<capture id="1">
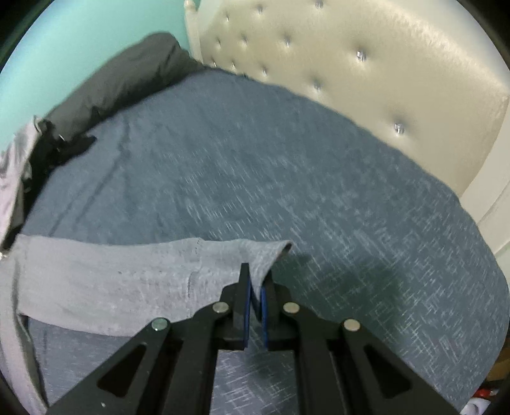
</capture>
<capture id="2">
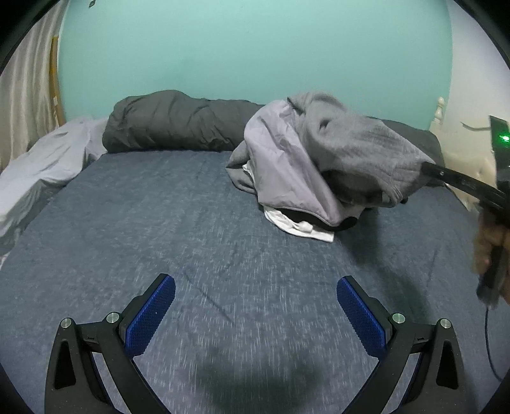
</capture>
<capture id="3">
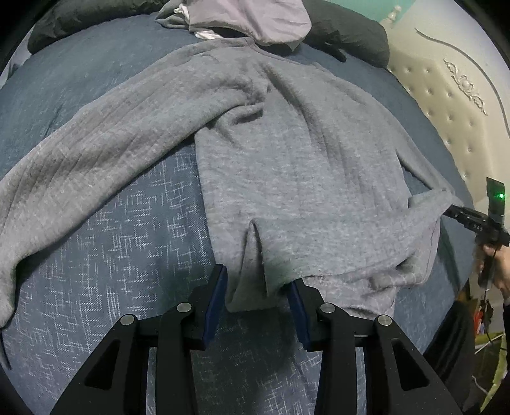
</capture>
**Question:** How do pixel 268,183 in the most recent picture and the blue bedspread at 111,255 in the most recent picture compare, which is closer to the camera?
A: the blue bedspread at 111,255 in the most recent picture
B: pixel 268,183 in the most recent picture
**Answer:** A

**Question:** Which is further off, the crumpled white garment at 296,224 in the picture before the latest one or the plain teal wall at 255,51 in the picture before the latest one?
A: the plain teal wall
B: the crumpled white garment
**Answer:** A

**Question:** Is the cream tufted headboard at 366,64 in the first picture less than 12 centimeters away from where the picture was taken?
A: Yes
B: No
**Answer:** B

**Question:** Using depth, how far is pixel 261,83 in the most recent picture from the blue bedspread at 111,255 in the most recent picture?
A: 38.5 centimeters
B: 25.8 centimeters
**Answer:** B

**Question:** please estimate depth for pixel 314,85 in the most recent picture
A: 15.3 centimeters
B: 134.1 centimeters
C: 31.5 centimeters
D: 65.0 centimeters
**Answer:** C

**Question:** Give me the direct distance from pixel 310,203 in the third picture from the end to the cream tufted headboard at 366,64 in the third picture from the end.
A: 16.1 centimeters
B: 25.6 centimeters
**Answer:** B

